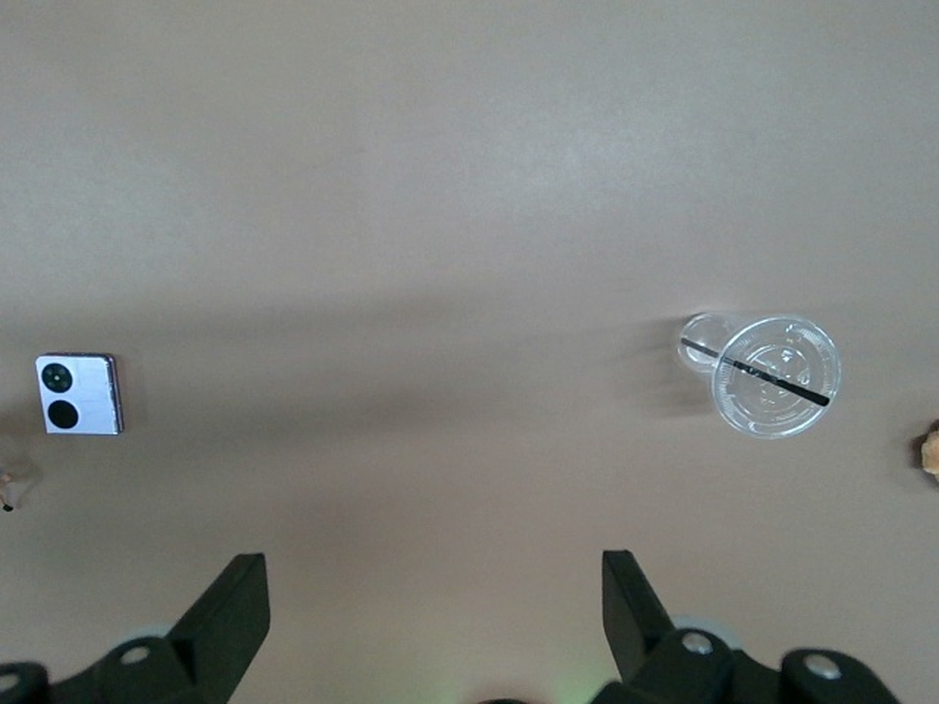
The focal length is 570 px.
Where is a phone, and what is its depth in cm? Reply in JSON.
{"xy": [79, 395], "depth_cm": 57.8}
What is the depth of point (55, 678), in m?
0.676
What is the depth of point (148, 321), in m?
0.575
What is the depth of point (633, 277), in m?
0.553
